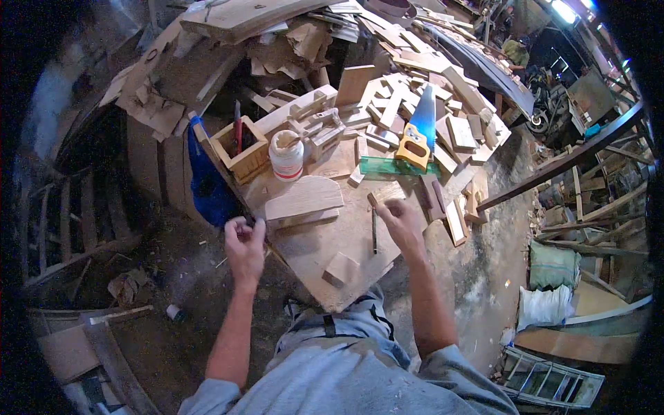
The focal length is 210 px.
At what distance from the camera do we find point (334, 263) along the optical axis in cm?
48.5

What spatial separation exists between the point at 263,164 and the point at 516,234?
2.452m

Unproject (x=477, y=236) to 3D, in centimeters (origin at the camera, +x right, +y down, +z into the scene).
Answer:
(126.6, 20.4, 161.3)

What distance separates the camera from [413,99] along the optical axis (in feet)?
2.088

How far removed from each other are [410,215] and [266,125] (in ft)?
1.387

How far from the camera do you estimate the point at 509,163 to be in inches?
78.24

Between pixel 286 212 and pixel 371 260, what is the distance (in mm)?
239

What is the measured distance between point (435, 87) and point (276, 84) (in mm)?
649

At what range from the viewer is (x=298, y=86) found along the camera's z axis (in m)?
0.818

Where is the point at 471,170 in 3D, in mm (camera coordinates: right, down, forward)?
(485, -160, 645)

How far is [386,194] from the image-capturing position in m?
0.545

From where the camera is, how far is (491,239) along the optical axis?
1643 mm

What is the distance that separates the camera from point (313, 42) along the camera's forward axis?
687mm

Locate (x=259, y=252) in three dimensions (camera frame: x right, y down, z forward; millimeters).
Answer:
(-138, 68, 357)

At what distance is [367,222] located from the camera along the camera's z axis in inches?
21.23

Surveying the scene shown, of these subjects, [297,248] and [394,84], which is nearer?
[297,248]

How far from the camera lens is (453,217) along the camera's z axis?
5.039 feet

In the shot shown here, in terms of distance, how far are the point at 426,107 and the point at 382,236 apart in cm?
46.8

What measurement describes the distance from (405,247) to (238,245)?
0.305 m

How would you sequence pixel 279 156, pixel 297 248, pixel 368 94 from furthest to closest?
pixel 368 94 > pixel 297 248 > pixel 279 156

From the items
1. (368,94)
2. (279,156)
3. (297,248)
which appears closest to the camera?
(279,156)

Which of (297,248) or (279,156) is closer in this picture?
(279,156)
